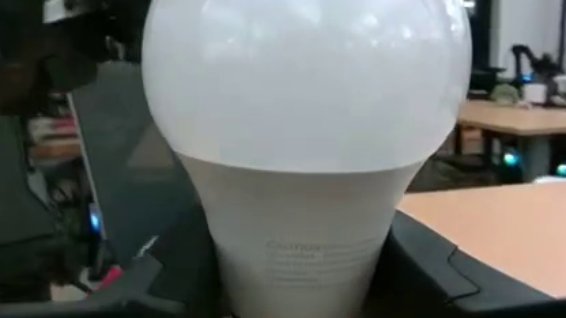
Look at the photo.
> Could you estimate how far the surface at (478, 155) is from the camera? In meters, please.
Roughly 3.548 m.
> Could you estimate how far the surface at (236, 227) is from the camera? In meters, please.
Roughly 0.073 m.
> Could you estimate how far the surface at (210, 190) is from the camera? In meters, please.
Roughly 0.071 m.
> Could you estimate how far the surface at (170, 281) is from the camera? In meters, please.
Roughly 0.064 m.
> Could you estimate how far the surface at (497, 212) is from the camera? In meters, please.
Roughly 0.968 m.
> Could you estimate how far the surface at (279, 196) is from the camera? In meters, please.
Roughly 0.066 m.
